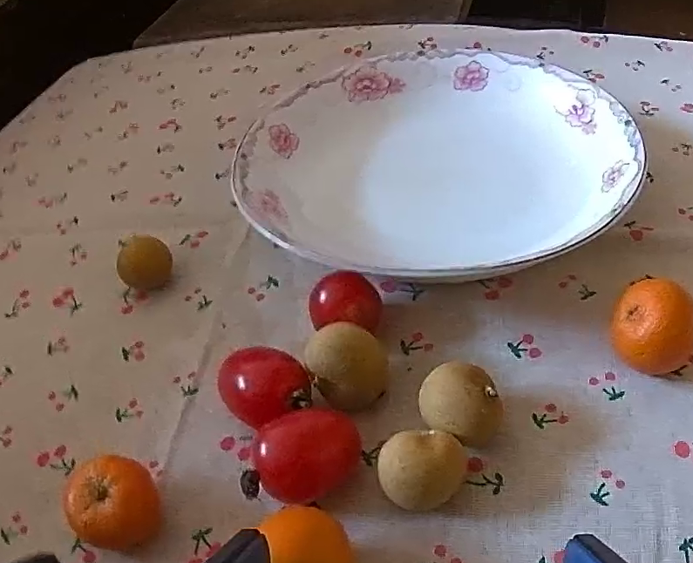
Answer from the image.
**How far are the empty plate located at (268, 172) and pixel (132, 372) from each other in inches?**
4.4 inches

**Depth to the empty plate located at (268, 172), please. Measure in inches.**
12.1 inches

**Can you tell how far pixel (431, 403) is from the camera in inches?**
8.2 inches

**Can you measure pixel (180, 322) to pixel (629, 23) in inches?**
39.8 inches

**what is distance between pixel (431, 403) and pixel (217, 254)
Measure in inches.**
5.6 inches

**Camera distance of pixel (132, 372) in inches?**
10.3 inches

**Tell me which of pixel (677, 417) and pixel (217, 254) is more distant from the lens.**
pixel (217, 254)

